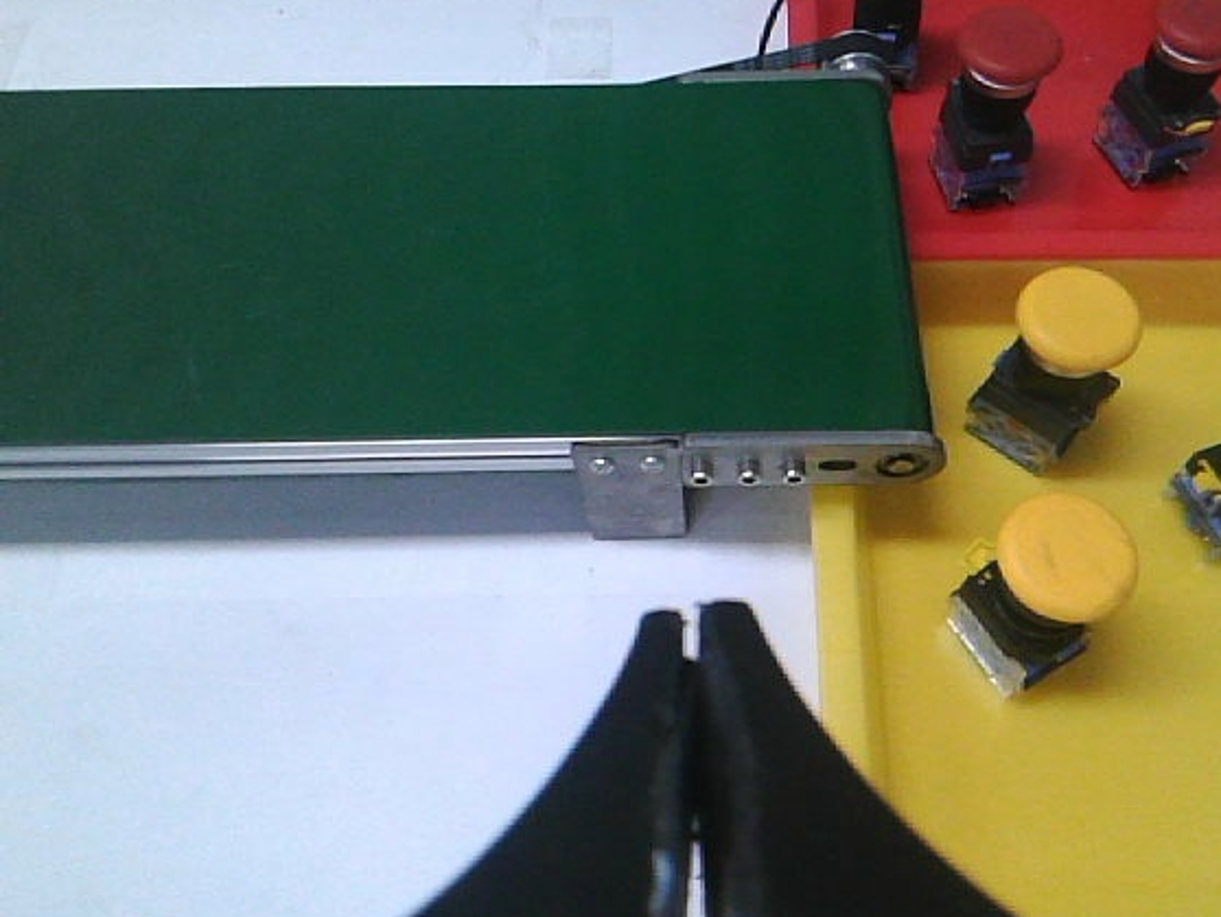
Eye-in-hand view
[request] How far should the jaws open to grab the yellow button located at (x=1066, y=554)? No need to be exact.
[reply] Looks like 0.04 m.
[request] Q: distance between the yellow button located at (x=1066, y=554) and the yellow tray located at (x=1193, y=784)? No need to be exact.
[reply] ~0.10 m
